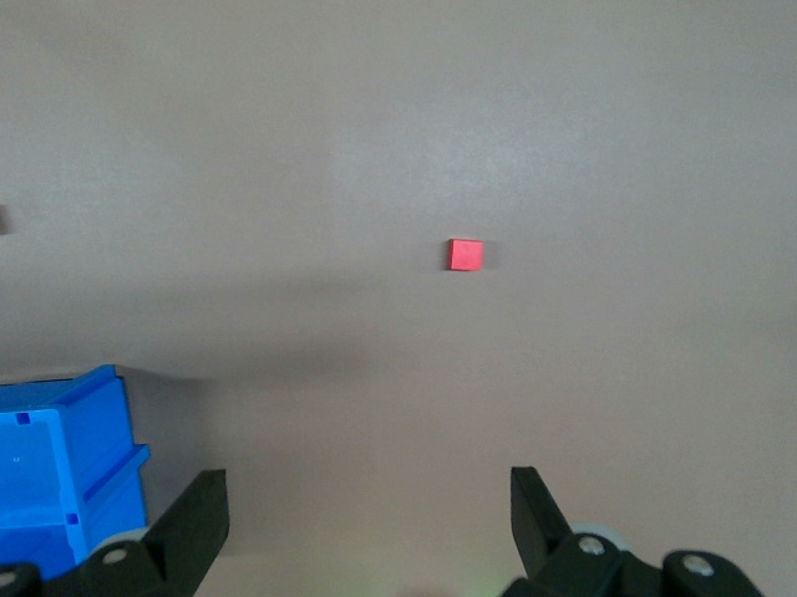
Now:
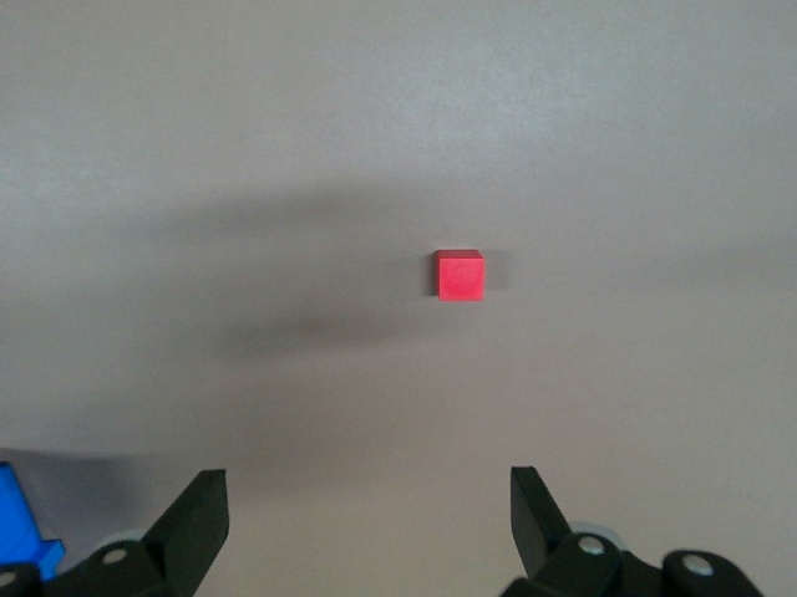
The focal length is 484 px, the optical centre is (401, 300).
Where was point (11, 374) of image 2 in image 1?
[139, 307]
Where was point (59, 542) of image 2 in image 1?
[146, 447]
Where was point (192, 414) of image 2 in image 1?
[264, 347]
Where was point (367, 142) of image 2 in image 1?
[410, 163]
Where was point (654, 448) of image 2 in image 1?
[597, 397]
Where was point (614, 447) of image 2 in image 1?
[568, 394]
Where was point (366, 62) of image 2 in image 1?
[414, 114]
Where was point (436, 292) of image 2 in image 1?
[447, 268]
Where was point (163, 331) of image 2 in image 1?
[254, 283]
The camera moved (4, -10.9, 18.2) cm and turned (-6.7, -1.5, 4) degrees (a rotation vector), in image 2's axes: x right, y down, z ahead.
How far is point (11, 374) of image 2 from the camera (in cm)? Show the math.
Match in image 1: (139, 307)
Lens distortion: small
Corrected for the turn = (139, 307) rotated by (6.7, 1.5, -4) degrees = (154, 268)
Shift in x = 154 - 11 = 143 px
Pixels from centre = 154 - 401 = -247 px
Depth = (focal length × move right - pixels from centre × move ahead) / shift = (484 × 4 - (-247) × 18.2) / 143 = (1936 - (-4495.4)) / 143 = 6431.4 / 143 = 45.0 cm
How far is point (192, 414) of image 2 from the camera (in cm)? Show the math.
Match in image 1: (264, 347)
Lens distortion: small
Corrected for the turn = (264, 347) rotated by (6.7, 1.5, -4) degrees = (280, 299)
Shift in y = 299 - 414 = -115 px
Pixels from centre = 299 - 300 = -1 px
Depth = (focal length × move down - pixels from centre × move ahead) / shift = (484 × (-10.9) - (-1) × 18.2) / (-115) = (-5275.6 - (-18.2)) / (-115) = -5257.4 / (-115) = 45.7 cm
